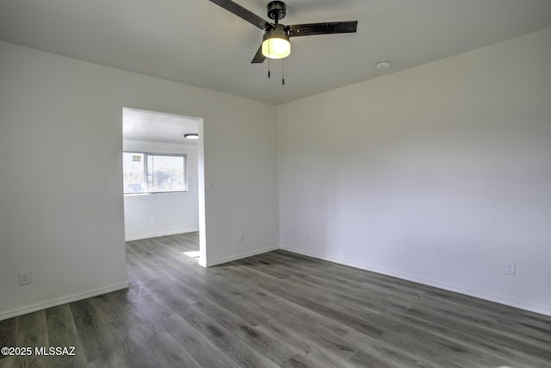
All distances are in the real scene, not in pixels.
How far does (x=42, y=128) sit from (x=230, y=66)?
1.99 m

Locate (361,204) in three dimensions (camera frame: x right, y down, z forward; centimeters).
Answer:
(118, 28, 370)

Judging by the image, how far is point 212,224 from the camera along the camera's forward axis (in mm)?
3922

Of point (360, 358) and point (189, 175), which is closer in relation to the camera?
point (360, 358)

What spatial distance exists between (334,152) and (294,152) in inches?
30.9

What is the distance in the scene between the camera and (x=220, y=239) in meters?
4.03

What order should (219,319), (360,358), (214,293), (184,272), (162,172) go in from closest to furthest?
(360,358) < (219,319) < (214,293) < (184,272) < (162,172)

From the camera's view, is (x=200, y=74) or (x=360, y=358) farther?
(x=200, y=74)

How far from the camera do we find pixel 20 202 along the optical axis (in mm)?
2564

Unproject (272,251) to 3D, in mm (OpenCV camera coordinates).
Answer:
(-52, 1167, 4688)

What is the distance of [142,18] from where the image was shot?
2121 millimetres

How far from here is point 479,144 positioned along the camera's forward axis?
9.07 feet

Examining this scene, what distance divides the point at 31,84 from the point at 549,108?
4819 millimetres

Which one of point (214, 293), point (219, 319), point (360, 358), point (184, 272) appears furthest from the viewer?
point (184, 272)

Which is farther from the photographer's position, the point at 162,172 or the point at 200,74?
the point at 162,172

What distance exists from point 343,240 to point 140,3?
351cm

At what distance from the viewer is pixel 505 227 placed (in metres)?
2.62

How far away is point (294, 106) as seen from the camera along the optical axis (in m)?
4.56

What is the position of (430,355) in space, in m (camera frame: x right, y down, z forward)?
(1.11, 1.22, 1.92)

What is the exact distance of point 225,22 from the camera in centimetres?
219

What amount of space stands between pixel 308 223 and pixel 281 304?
183 centimetres

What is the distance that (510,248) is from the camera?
2.60 m

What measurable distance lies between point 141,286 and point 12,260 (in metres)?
1.22
